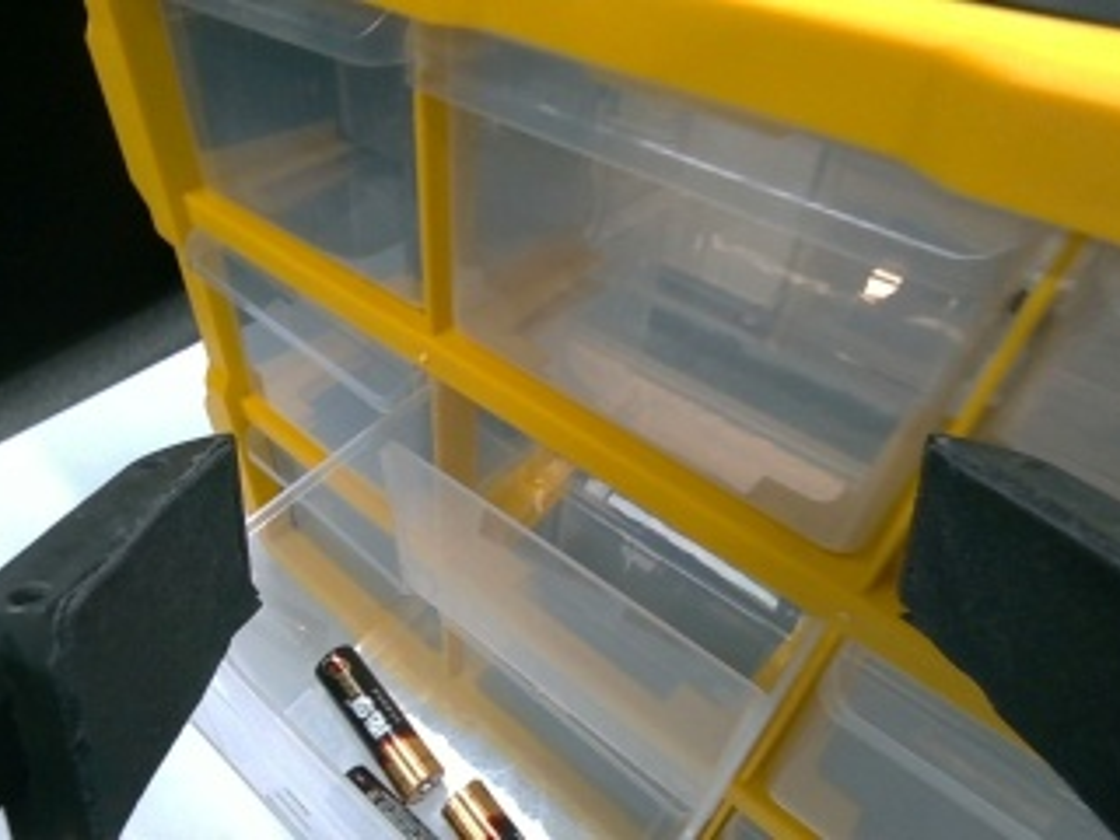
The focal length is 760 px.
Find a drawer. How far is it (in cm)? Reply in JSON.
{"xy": [733, 278], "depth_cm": 14.0}
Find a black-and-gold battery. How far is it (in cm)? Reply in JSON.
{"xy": [379, 726], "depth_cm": 20.9}
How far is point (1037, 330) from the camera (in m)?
0.105
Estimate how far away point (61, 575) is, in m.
0.065
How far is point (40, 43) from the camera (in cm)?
106.5
